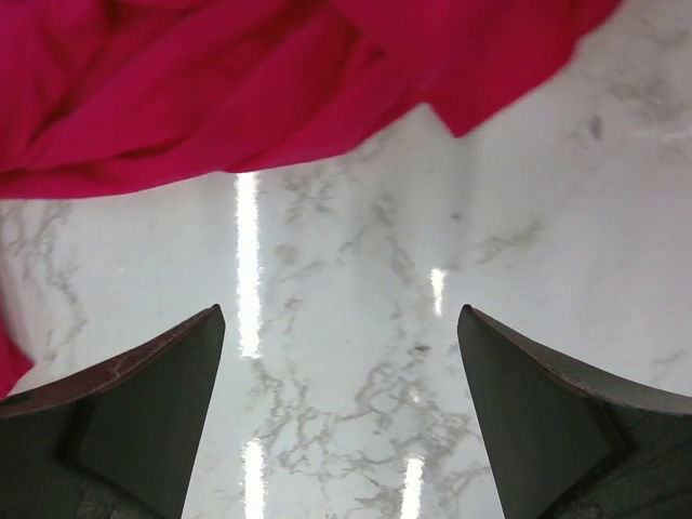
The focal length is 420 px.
What's farther from the viewpoint: point (426, 52) or point (510, 133)?
A) point (426, 52) B) point (510, 133)

B

Length of the straight line joining point (426, 52) and point (510, 133)?
A) 7 centimetres B) 10 centimetres

A

What's the distance from my viewpoint to point (666, 23)?
A) 10 centimetres B) 20 centimetres C) 38 centimetres D) 5 centimetres

B

Could you tell me how far apart point (631, 421) and point (482, 452) really are?
A) 11 centimetres B) 5 centimetres C) 2 centimetres D) 23 centimetres

D

For this image, determine the depth of point (631, 421).
A) 4 centimetres B) 6 centimetres

B

Please tell me whether point (91, 209) or point (40, 402) is farther from the camera.
A) point (40, 402) B) point (91, 209)

B

Compute the norm of the vector from point (91, 209) to point (40, 402).
A) 34 centimetres B) 13 centimetres C) 21 centimetres D) 54 centimetres

C

